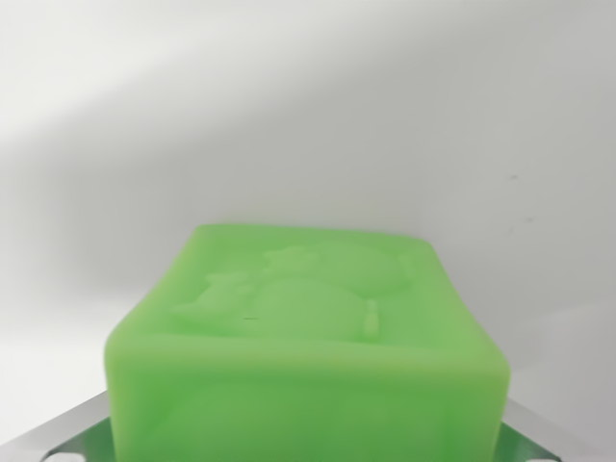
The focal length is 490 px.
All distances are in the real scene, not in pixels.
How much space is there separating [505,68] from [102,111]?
87 millimetres

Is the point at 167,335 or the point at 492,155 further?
the point at 492,155

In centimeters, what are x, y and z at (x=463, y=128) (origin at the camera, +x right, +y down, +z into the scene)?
(3.2, -2.3, 10.7)

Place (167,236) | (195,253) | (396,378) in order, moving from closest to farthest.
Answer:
(396,378) → (195,253) → (167,236)

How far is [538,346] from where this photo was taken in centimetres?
12.3

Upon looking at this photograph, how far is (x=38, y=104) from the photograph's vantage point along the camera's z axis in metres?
0.107

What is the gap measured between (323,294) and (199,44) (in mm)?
60

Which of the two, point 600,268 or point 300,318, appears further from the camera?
point 600,268

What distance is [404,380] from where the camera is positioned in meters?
0.068

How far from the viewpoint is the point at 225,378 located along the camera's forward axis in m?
0.068

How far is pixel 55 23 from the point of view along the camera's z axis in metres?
0.102

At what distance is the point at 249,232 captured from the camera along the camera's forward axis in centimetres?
10.4

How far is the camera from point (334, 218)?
0.374 ft

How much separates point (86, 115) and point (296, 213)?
0.167 feet

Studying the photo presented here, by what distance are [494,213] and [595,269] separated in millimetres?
29

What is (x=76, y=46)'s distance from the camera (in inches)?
4.06

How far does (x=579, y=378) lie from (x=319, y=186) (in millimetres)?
84

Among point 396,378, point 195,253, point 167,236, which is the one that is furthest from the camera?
point 167,236

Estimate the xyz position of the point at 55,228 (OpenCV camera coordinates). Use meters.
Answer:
(-0.061, -0.001, 0.116)

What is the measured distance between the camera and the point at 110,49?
0.339 ft

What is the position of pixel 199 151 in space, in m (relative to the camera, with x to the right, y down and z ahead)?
(-0.026, -0.018, 0.110)

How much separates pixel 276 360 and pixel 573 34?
89 mm

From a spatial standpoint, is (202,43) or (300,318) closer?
(300,318)
